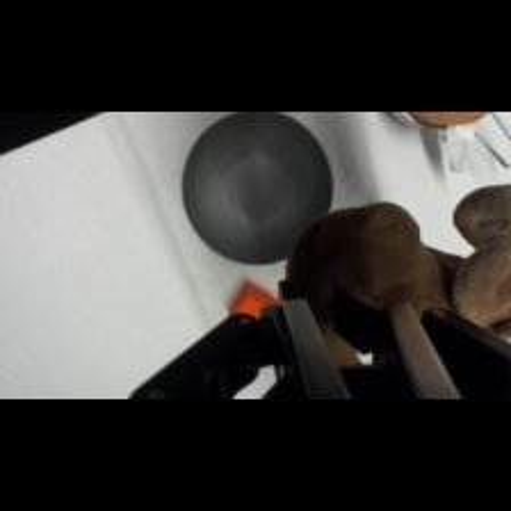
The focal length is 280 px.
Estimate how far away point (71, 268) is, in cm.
39.6
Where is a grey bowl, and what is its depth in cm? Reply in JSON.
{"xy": [256, 185], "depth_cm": 37.4}
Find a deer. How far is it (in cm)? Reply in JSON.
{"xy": [377, 256], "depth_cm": 13.8}
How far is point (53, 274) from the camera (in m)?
0.397
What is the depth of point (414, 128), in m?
0.370
